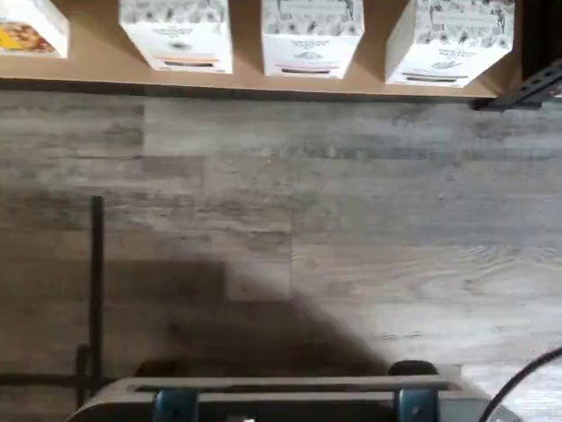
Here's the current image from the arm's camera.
### How far does the camera sit from the point at 242,262?
870 mm

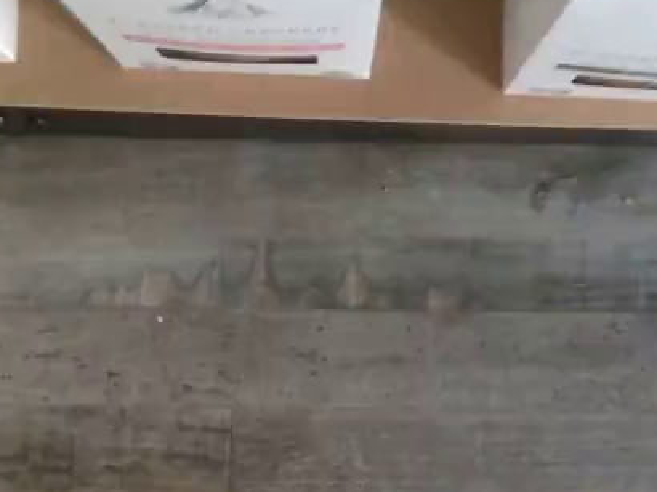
### How far does the camera sit from the point at 273,491?
523 mm

